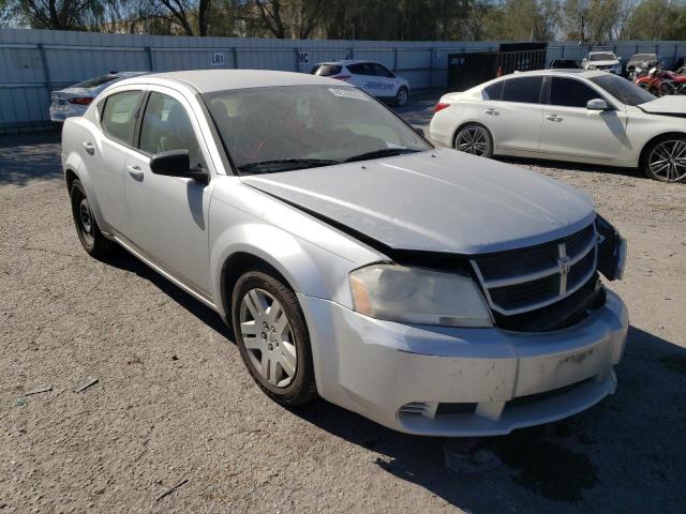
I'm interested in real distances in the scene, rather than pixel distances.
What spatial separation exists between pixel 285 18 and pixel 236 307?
38572 millimetres

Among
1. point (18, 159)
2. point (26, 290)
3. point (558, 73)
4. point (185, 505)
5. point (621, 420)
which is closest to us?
point (185, 505)

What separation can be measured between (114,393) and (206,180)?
4.31 feet

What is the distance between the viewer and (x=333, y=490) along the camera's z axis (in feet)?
8.36

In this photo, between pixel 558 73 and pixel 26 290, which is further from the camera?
pixel 558 73

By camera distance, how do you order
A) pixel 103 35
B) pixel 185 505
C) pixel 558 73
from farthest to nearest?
pixel 103 35
pixel 558 73
pixel 185 505

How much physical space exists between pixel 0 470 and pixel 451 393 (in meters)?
2.08

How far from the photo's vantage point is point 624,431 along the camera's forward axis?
9.65 ft

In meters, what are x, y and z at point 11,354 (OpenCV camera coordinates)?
(-2.12, 0.63, 3.73)

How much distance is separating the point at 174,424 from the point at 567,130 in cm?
779

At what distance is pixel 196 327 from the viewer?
407 centimetres

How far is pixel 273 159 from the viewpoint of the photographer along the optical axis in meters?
3.45

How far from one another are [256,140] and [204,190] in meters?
0.44

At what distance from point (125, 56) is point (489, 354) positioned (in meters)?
18.7

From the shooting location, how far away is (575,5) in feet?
230

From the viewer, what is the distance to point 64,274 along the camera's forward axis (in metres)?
5.05

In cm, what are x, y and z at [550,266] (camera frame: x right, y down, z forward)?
(95, 4, 267)

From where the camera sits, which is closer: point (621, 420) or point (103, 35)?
point (621, 420)

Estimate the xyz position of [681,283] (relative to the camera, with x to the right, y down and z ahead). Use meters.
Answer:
(2.78, 0.22, 4.81)

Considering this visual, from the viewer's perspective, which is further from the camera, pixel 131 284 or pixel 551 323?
pixel 131 284

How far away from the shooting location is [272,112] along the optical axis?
12.1ft

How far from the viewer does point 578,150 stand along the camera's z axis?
888 cm

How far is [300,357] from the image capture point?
2.79 meters
